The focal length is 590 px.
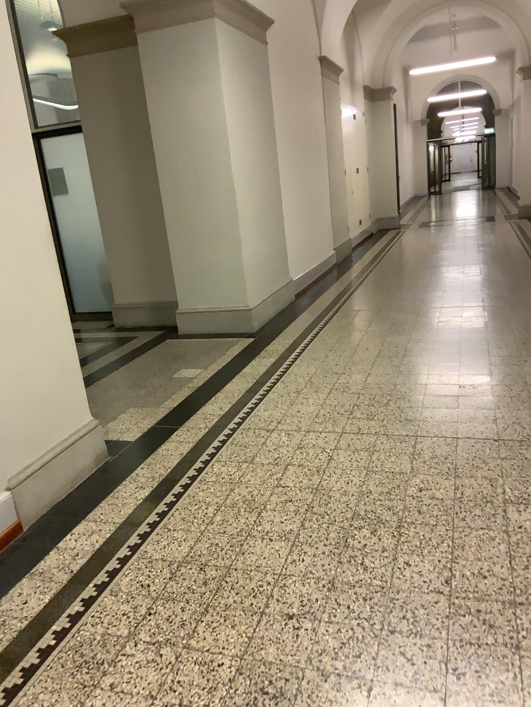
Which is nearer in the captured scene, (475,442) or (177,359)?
(475,442)

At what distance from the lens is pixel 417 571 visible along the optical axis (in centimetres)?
209

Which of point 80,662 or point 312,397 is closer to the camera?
point 80,662

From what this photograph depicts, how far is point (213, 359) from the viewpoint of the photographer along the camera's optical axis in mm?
4855

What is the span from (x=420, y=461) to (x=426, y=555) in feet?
2.41

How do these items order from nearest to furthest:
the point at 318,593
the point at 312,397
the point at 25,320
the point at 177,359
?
the point at 318,593 < the point at 25,320 < the point at 312,397 < the point at 177,359

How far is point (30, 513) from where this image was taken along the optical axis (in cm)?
269

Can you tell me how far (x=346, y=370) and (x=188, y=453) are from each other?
4.91 feet

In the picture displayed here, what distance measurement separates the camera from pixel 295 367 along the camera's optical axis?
442cm

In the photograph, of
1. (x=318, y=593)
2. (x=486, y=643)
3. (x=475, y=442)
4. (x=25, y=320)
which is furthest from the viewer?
(x=475, y=442)

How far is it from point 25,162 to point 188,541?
1858mm

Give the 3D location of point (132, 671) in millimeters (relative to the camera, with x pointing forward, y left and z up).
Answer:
(1801, 403, -998)

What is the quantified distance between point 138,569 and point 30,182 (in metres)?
1.79

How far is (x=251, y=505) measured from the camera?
263 cm

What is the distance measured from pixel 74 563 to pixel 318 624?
1030mm

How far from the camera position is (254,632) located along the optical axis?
1904mm

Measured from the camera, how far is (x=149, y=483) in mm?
2930

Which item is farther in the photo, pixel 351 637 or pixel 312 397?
pixel 312 397

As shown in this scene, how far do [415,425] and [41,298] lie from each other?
206 centimetres

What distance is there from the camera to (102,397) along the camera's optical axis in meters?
4.16

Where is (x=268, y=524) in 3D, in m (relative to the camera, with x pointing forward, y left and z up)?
(2.48, -0.02, -0.76)

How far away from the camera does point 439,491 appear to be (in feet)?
8.45

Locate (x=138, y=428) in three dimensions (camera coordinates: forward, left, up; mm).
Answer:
(3615, 774, -507)
